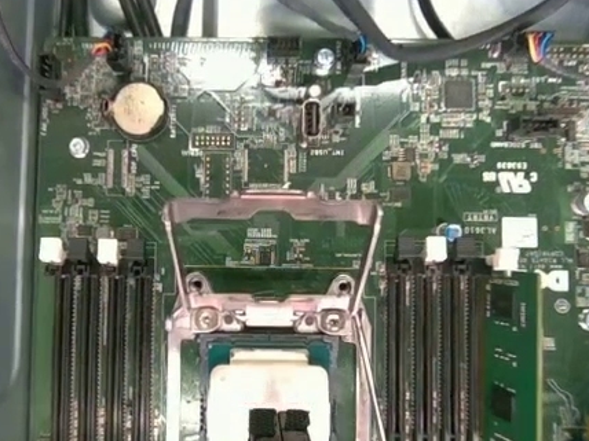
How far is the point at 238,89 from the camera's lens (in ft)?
0.69

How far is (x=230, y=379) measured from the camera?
7.68 inches

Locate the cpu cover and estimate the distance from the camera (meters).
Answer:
(273,209), 0.205 meters

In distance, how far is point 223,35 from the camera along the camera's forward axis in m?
0.23

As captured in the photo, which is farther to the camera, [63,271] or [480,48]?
[480,48]

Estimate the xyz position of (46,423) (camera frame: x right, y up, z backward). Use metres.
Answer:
(-0.093, -0.077, -0.197)

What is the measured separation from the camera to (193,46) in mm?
210

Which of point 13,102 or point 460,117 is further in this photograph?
point 460,117

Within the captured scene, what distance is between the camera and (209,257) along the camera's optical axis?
20.5 cm

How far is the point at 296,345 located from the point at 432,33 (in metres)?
0.14

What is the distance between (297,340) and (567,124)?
13.1cm

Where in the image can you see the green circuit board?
[226, 107]

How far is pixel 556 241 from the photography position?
214 mm

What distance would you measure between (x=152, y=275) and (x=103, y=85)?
76mm

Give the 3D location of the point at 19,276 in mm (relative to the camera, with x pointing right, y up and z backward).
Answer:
(-101, -21, -194)

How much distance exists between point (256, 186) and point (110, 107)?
62 millimetres

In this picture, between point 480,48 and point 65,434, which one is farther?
point 480,48

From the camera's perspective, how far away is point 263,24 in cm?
22.6

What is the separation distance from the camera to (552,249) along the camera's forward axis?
214 mm
